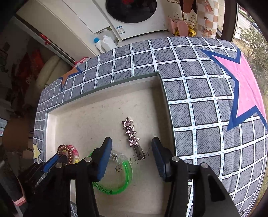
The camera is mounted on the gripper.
Question: Which one is closer up, the star clip at pixel [130, 130] or the tray at pixel [83, 120]?
Answer: the star clip

Question: Could you figure out which of point [107, 120] and point [146, 168] is farther away?
Answer: point [107, 120]

Question: Work out how far point [80, 129] is from the camera's viewpoint.
Answer: approx. 186 millimeters

